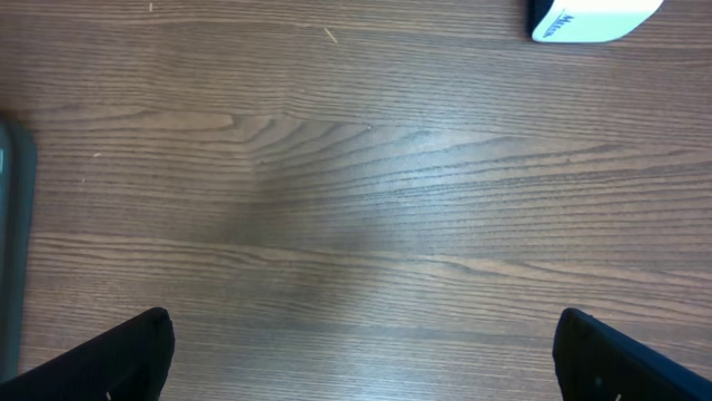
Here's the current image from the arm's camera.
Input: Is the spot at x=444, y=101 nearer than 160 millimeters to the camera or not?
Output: No
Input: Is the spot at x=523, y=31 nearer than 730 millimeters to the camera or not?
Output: Yes
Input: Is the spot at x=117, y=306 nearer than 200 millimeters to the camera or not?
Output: No
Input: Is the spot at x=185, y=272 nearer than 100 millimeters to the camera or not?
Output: No
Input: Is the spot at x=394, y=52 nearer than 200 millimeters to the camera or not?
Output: No
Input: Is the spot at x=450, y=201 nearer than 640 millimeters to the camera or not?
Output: Yes
